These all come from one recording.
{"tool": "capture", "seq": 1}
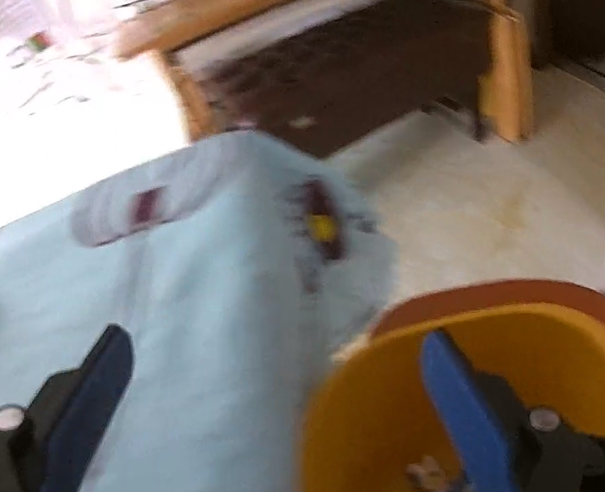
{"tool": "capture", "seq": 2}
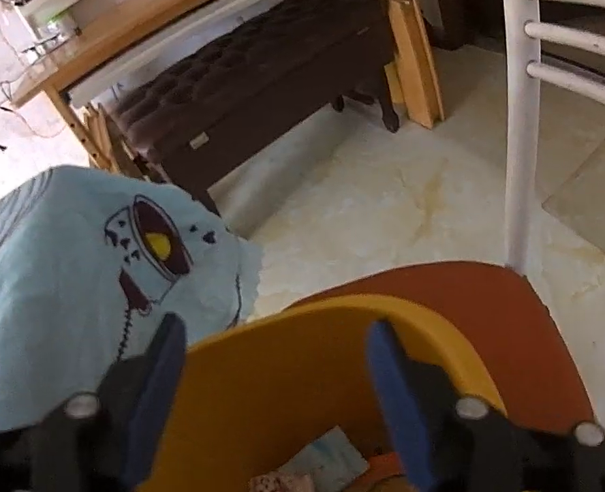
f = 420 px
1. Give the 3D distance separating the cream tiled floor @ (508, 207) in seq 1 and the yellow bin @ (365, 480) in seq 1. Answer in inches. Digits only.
39.6
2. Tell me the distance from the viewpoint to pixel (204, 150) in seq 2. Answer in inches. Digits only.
39.5
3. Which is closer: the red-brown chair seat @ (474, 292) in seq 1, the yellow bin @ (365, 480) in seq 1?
yellow bin
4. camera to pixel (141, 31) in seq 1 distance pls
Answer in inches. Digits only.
34.7
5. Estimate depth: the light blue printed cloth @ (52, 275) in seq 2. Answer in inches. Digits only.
8.8
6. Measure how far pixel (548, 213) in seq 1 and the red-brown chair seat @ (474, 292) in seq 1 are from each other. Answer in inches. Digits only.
29.0
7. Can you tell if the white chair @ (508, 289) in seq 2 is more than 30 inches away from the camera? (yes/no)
No
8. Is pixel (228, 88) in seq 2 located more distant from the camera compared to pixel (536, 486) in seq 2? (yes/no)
Yes
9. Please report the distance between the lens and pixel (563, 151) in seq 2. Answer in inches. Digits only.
42.3
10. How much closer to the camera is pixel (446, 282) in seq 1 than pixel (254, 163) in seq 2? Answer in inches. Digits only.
19.3
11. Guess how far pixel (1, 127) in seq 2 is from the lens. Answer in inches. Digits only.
48.1
